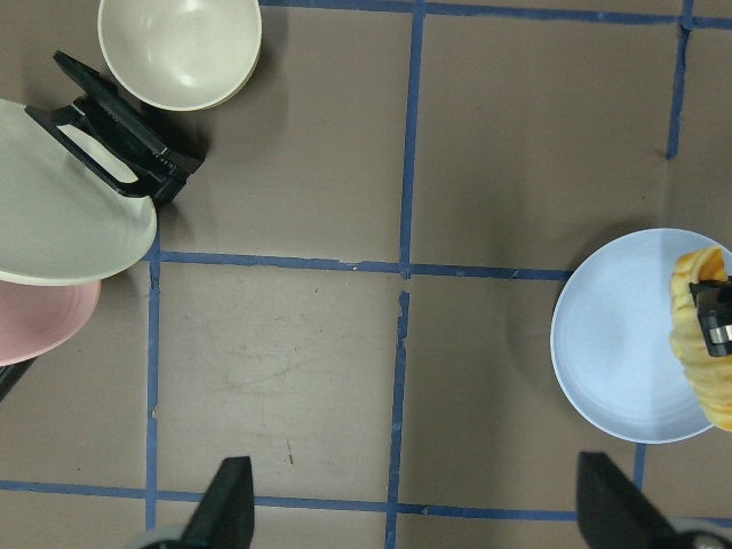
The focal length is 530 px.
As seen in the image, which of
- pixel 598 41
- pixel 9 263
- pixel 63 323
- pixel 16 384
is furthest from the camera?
pixel 16 384

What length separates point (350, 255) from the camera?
0.509 meters

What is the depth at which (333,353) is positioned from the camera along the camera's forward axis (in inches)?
20.36

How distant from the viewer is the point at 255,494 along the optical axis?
0.532 meters

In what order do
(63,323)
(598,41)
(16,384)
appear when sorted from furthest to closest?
(16,384), (598,41), (63,323)

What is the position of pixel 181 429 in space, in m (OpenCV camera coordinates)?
(-0.186, 0.152, 0.526)

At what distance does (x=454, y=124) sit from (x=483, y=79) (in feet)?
0.158

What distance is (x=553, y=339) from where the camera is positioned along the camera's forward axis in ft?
1.587

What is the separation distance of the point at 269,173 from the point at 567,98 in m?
0.287

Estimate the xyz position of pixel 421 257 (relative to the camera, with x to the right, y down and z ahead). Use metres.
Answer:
(0.050, -0.018, 0.508)

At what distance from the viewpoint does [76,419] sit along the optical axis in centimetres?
52.7

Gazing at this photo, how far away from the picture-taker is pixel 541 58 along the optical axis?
0.490 meters

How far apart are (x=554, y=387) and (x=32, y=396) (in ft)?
1.688

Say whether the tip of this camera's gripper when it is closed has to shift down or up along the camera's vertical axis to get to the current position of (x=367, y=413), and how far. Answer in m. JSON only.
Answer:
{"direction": "down", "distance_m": 0.077}

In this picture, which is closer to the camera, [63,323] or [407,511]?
[63,323]

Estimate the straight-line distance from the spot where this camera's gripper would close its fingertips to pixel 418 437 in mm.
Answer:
379

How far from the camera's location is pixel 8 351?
410mm

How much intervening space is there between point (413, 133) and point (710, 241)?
0.286m

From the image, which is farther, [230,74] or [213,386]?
[213,386]

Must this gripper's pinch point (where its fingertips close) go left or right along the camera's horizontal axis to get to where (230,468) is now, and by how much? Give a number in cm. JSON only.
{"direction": "left", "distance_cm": 4.8}

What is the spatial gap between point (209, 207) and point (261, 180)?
5.6 centimetres

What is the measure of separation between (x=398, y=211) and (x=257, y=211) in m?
0.134

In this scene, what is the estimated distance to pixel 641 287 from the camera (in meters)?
0.504

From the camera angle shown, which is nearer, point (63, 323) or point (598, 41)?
point (63, 323)

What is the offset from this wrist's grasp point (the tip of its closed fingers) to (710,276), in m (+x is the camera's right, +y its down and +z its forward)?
(0.246, -0.058, 0.240)

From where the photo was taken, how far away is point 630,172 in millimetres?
498

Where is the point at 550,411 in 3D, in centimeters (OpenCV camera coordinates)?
(17.8, 13.2, 52.0)
